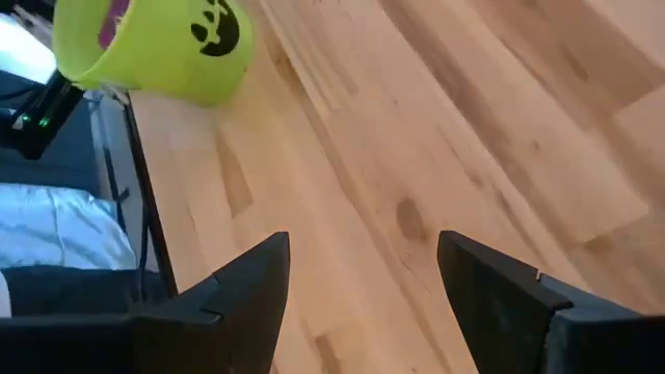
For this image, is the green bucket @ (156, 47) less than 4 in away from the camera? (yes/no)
no
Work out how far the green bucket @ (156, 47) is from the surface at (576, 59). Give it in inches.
Somewhere around 11 in.
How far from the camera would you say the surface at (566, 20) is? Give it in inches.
8 in or so.
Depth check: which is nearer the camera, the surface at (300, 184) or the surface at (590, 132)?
I'd say the surface at (590, 132).
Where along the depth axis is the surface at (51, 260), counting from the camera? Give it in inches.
About 67 in from the camera.
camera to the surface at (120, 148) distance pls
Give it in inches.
The depth is 85 in.
